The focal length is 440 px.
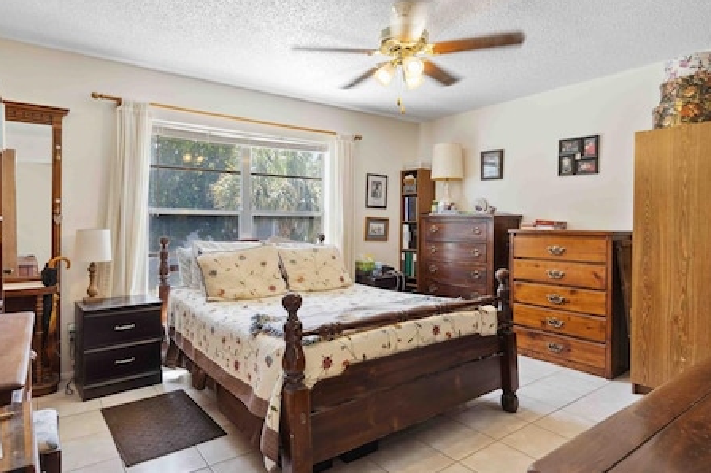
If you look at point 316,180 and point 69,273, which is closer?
point 69,273

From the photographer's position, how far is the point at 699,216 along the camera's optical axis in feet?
9.68

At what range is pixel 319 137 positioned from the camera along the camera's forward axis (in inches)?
184

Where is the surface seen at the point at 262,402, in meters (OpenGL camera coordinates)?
(-0.44, -0.78, -2.11)

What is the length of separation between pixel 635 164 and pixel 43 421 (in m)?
3.73

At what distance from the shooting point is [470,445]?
2.52m

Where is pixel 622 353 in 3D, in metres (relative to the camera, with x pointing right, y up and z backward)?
(2.14, -0.93, -3.67)

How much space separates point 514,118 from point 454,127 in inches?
31.7

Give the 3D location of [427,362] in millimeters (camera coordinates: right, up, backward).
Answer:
(393, -689, -2476)

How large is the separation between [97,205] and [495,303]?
3.08 meters

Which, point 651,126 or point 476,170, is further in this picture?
point 476,170

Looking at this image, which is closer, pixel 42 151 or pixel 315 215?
pixel 42 151

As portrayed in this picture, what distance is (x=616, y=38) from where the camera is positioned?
3029 millimetres

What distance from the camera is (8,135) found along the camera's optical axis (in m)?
2.98

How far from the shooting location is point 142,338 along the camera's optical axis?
3.19 m

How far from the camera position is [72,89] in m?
3.24

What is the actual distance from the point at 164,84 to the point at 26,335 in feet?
8.93

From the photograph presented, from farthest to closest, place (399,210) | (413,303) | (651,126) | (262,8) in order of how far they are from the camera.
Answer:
1. (399,210)
2. (651,126)
3. (413,303)
4. (262,8)

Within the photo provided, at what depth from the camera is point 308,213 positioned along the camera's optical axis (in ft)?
15.6

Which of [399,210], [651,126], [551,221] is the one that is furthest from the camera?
[399,210]

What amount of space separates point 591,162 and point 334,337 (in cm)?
312

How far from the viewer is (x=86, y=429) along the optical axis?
2572mm

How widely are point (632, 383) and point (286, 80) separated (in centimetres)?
363
